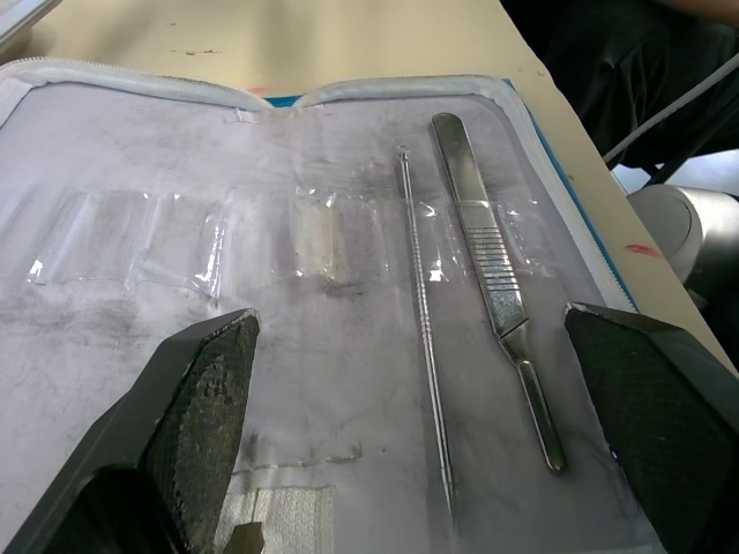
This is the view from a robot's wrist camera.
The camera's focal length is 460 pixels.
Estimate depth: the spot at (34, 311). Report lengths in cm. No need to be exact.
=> around 11 cm
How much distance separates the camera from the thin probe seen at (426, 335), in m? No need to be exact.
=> around 0.11 m
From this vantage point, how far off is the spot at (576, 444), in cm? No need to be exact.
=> around 9 cm
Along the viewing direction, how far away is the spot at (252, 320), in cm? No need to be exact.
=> around 10 cm
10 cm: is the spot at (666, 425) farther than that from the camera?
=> no
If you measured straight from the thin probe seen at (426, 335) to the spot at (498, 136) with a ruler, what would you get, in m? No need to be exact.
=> around 0.08 m
